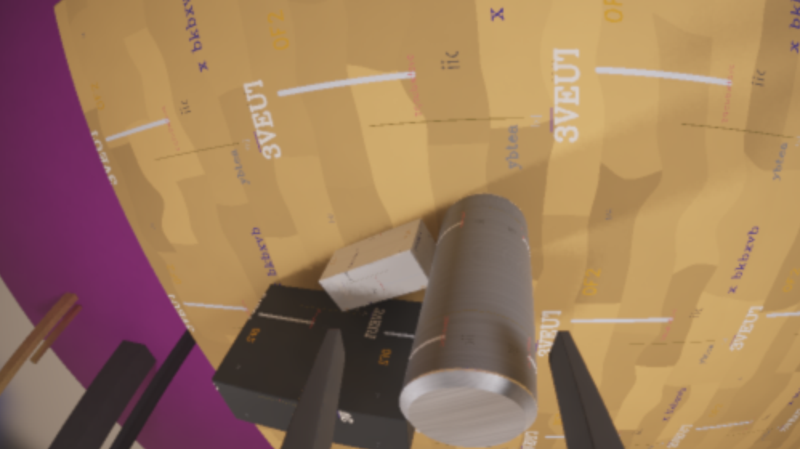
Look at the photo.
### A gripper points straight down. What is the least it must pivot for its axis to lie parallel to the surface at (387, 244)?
0°

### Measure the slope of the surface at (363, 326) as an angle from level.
90°

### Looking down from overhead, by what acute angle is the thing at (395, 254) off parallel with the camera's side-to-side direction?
30°

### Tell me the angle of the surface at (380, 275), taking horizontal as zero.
0°

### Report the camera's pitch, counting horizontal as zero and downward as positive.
55°

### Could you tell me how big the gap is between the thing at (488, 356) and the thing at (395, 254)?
0.3 inches

